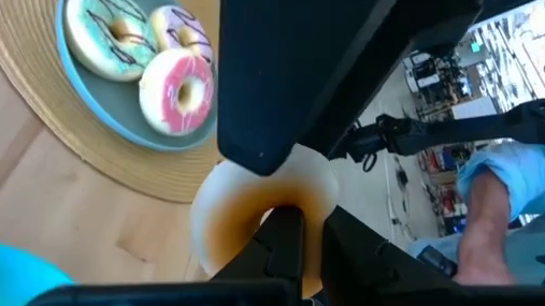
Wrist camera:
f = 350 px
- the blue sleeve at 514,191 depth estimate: 21.5 inches
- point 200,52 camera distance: 15.3 inches
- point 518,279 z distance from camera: 20.5 inches
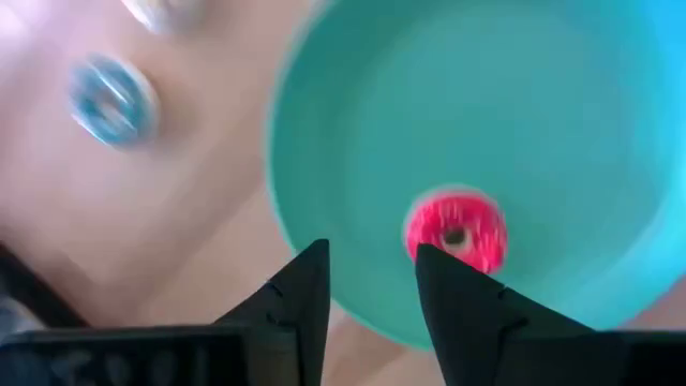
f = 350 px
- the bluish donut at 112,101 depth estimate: 8.5 inches
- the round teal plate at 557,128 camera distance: 7.0 inches
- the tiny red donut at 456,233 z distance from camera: 7.2 inches
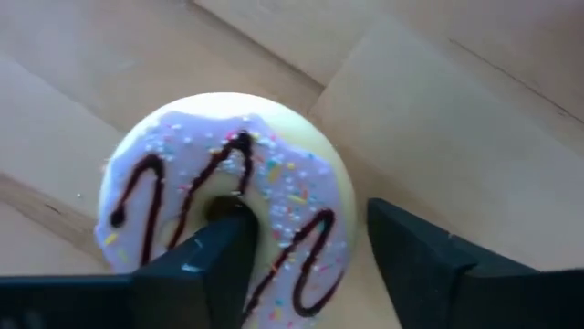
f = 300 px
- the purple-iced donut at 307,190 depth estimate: 3.3 inches
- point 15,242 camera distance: 4.8 inches
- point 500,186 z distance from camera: 4.0 inches
